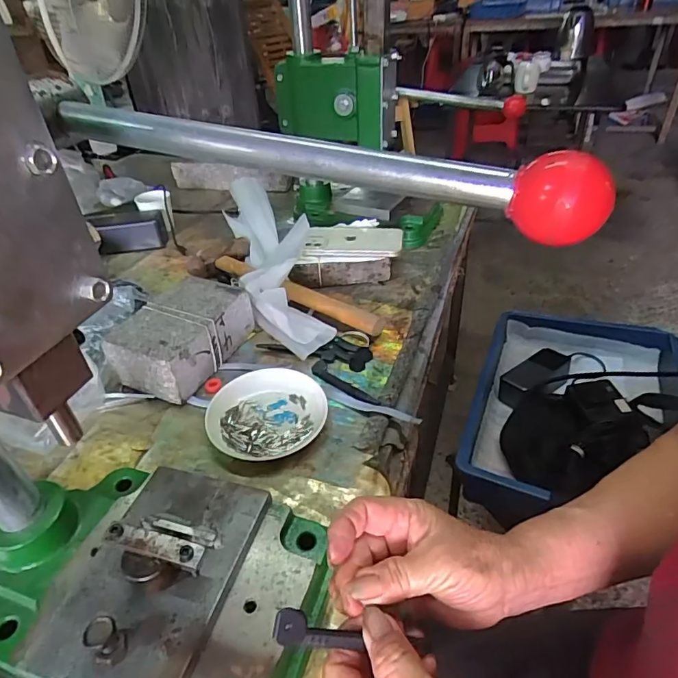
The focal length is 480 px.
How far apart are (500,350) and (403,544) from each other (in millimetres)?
653

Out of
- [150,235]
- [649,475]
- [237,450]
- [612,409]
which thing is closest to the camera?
[649,475]

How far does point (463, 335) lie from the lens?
1.259 metres

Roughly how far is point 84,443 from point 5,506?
15.0 cm

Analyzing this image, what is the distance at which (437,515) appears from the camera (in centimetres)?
29.7

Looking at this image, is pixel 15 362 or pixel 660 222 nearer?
pixel 15 362

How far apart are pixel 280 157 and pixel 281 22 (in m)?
2.653

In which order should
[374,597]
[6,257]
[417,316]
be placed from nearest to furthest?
1. [6,257]
2. [374,597]
3. [417,316]

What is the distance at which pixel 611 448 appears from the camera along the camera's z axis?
66.0 centimetres

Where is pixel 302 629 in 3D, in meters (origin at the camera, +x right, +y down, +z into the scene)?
(-0.019, 0.149, 0.247)

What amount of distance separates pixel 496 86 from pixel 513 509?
1589 mm

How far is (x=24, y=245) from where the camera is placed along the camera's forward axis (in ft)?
0.589

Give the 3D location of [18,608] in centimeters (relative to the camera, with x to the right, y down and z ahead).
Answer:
(-22.1, 18.6, 33.2)

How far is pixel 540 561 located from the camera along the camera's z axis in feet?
0.953

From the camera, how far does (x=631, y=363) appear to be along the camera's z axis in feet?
2.730

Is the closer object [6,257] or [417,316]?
[6,257]

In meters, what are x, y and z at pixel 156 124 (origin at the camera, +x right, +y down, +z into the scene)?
(-0.084, -0.098, 0.220)

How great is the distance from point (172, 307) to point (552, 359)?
2.037ft

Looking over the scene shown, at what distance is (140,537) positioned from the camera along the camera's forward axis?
316mm

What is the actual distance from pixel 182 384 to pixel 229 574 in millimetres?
234

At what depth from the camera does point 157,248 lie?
811 millimetres

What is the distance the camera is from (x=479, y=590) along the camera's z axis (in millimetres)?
270

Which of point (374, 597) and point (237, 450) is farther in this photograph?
point (237, 450)
